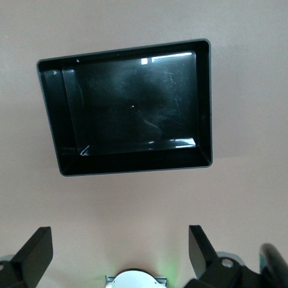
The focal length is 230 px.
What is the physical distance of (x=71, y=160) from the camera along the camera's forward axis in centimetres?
53.5

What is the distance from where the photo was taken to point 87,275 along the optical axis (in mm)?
716

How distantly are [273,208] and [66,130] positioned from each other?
1.803 ft

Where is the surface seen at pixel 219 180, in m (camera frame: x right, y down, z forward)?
(0.189, 0.091, 0.586)

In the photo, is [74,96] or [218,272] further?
[74,96]

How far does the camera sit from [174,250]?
0.663m

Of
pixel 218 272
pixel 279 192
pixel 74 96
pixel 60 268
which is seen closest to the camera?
pixel 218 272

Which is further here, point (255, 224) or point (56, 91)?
point (255, 224)

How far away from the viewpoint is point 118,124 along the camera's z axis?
1.825ft

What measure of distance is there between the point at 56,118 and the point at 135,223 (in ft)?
1.170

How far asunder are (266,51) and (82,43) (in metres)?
0.393

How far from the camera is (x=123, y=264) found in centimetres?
69.2

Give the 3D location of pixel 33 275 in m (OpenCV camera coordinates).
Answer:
(-0.059, 0.070, 0.120)

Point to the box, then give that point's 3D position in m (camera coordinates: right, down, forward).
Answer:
(134,163), at (-0.021, 0.044, 0.509)

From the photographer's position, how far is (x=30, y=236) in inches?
26.78

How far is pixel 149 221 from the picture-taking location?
25.08 inches

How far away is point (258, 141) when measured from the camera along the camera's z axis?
1.802ft

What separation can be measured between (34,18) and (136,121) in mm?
317
